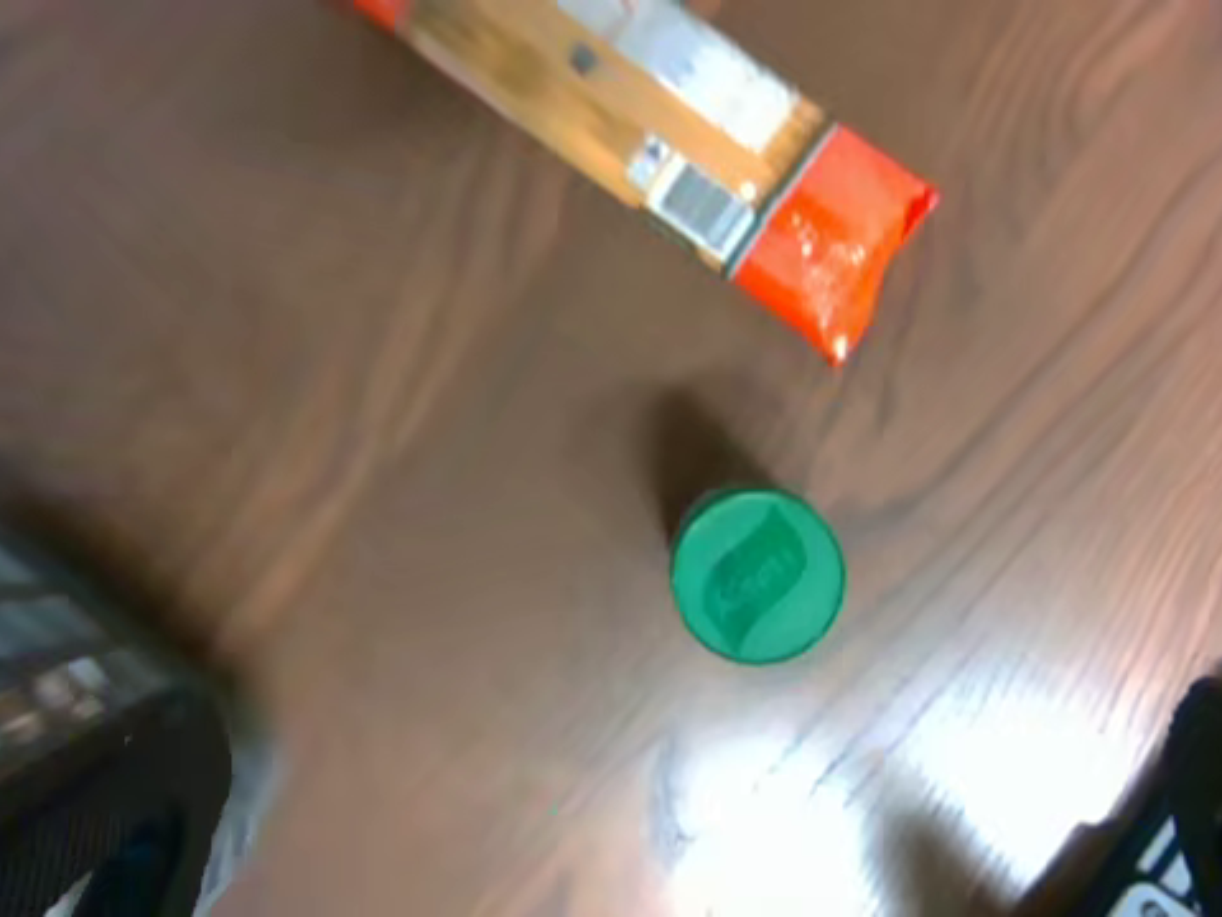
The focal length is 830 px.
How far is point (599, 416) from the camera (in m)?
0.390
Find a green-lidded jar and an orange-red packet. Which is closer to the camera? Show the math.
Green-lidded jar: at (759, 579), depth ≈ 30.9 cm
Orange-red packet: at (645, 128), depth ≈ 36.0 cm
Compare the depths: 30.9 < 36.0
Answer: green-lidded jar
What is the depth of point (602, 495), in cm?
39.0
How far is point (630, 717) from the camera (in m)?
0.391
